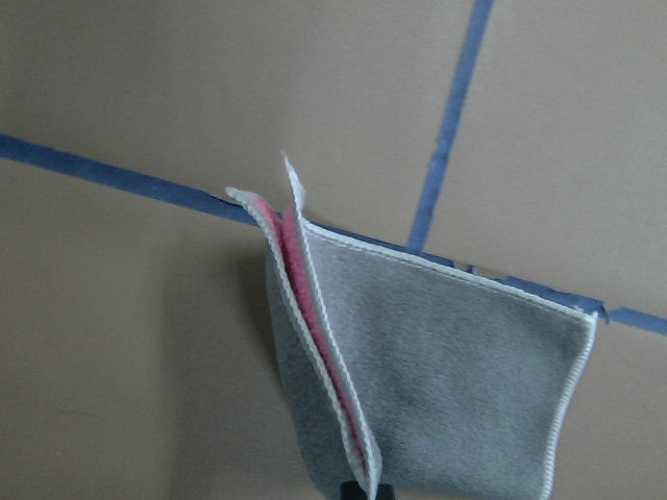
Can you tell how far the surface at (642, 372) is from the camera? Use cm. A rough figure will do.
31 centimetres
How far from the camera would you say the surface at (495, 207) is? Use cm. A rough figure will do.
27 centimetres
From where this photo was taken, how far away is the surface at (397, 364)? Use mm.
256 millimetres
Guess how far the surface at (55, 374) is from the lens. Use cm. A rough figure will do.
23 centimetres
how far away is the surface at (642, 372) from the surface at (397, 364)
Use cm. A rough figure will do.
17 centimetres
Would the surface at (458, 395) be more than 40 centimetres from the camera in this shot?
no
